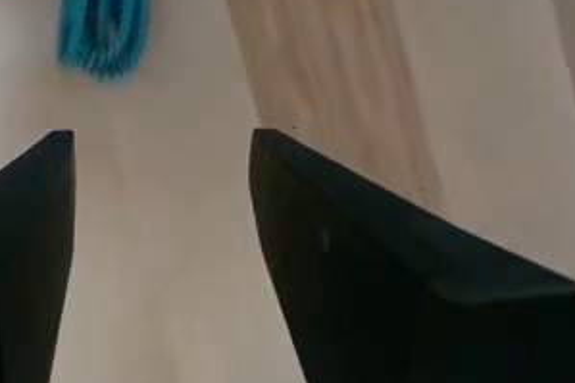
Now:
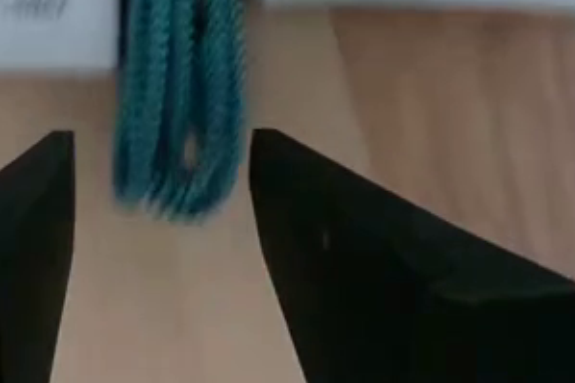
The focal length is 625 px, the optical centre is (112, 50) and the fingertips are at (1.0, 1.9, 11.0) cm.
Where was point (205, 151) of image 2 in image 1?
[120, 26]
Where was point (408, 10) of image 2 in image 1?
out of view
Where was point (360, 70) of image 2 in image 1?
out of view
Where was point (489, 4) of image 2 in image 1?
out of view
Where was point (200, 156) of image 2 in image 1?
[117, 30]
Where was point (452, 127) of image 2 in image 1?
[295, 15]
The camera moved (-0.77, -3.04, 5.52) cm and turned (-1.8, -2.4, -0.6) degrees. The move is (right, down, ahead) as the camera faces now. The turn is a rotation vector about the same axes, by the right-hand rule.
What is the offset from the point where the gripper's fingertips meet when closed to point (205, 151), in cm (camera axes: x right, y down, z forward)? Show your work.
In image 1: (120, 26)
Lens distortion: small
Corrected for the turn = (120, 26) rotated by (1.8, 2.4, 0.6) degrees = (147, 6)
Parallax in y = 6 - 151 = -145 px
Pixels from centre = 6 - 50 = -44 px
Depth = (focal length × move down - pixels from centre × move ahead) / parallax = (625 × (-3.04) - (-44) × 5.52) / (-145) = (-1900 - (-242.88)) / (-145) = -1657.12 / (-145) = 11.4 cm
Right of the camera = (x - centre x) × depth / focal length = (205 - 112) × 11.4 / 625 = 1.7 cm
Down from the camera = (y - centre y) × depth / focal length = (151 - 50) × 11.4 / 625 = 1.8 cm
From the fingertips = (right, down, depth) - fingertips = (1.7, 1.8, 11.4) - (1.0, 1.9, 11.0) = (0.7, -0.1, 0.4) cm
Would closing now pinch that exact spot? yes
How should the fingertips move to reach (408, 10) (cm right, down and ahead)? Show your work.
In image 1: out of view, so can't triangulate
Estimated depth ≈ 12.6 cm
Right of the camera = (x - centre x) × depth / focal length = (408 - 112) × 12.6 / 625 = 6.0 cm
Down from the camera = (y - centre y) × depth / focal length = (10 - 50) × 12.6 / 625 = -0.8 cm
From the fingertips = (right, down, depth) - fingertips = (6.0, -0.8, 12.6) - (1.0, 1.9, 11.0) = (5.0, -2.7, 1.6) cm
Would closing now pinch that exact spot? no
